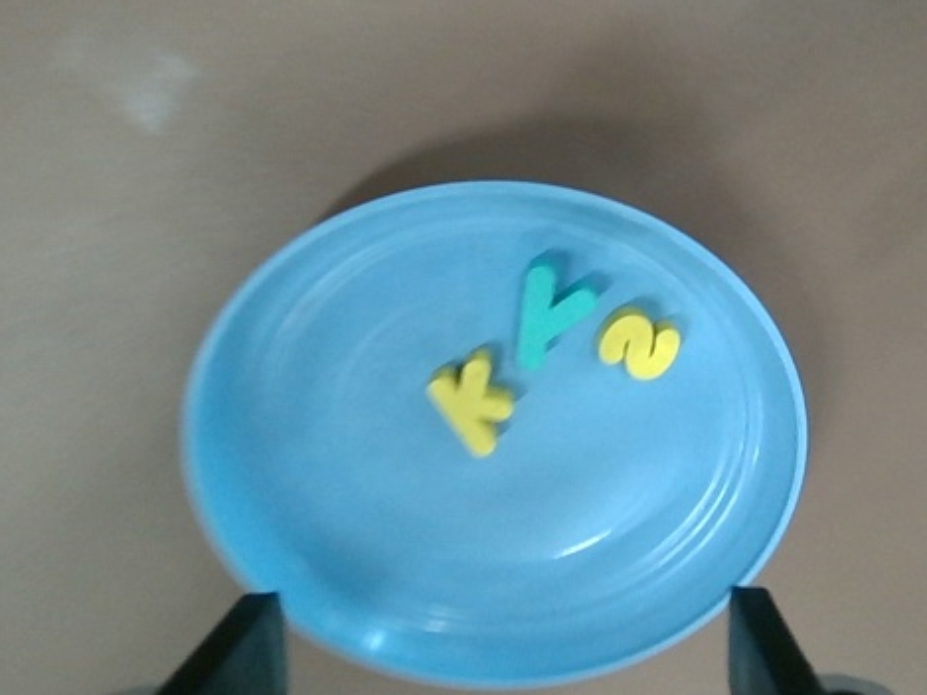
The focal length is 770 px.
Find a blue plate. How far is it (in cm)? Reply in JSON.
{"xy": [548, 559], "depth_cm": 28.6}
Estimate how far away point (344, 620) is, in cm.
27.7
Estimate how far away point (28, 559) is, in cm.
28.5
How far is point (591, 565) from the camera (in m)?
0.287
